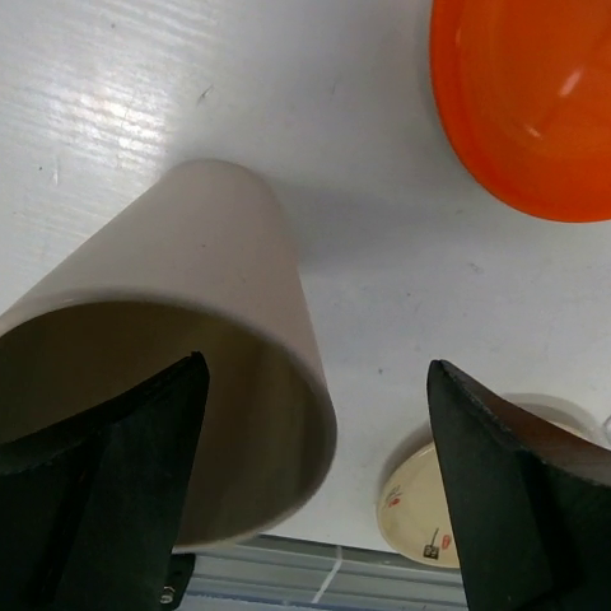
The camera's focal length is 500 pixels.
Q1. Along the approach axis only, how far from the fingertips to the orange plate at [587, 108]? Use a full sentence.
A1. Projected onto the approach axis, the distance from the fingertips to the orange plate at [587, 108] comes to 112 millimetres.

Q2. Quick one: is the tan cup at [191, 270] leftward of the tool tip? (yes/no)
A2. Yes

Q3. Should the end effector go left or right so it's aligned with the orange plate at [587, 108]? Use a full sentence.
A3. For alignment with the orange plate at [587, 108], the direction of travel is right.

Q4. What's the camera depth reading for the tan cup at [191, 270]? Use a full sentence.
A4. Seen from the camera, the tan cup at [191, 270] lies at a depth of 105 millimetres.

